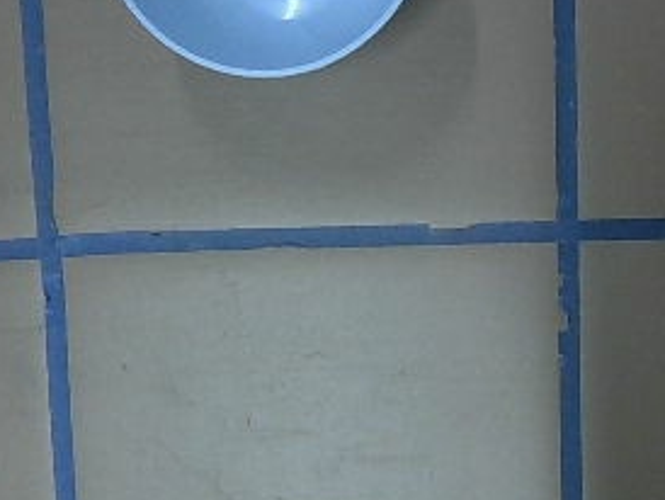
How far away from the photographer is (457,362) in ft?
1.72

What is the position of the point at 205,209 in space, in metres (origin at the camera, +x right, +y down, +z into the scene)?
(-0.058, -0.018, 0.538)

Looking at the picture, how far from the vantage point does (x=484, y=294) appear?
521 millimetres

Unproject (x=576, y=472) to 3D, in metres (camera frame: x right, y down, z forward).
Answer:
(0.115, 0.105, 0.519)

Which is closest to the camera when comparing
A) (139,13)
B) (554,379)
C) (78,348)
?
(139,13)

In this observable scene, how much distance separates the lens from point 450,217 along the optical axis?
52.1 cm

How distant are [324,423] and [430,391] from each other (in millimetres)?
53

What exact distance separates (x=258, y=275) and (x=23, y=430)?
0.448ft

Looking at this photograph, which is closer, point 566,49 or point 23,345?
point 566,49

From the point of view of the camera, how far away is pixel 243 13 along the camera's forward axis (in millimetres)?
515

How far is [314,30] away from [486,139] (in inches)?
3.59

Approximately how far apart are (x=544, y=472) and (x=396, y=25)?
0.719ft

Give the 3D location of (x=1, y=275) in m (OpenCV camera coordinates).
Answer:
(-0.154, 0.013, 0.555)

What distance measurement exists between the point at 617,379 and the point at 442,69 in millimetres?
165

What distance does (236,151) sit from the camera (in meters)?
0.53

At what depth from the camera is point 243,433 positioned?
1.779 ft

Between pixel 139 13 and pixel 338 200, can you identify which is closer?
pixel 139 13

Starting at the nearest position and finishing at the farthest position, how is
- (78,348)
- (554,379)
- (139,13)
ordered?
1. (139,13)
2. (554,379)
3. (78,348)

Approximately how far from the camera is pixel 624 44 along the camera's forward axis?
50.4 centimetres

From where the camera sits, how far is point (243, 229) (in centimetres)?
53.6

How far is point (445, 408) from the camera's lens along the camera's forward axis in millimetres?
527

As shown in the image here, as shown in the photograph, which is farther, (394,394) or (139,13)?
(394,394)

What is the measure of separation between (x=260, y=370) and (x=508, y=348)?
11.7 cm
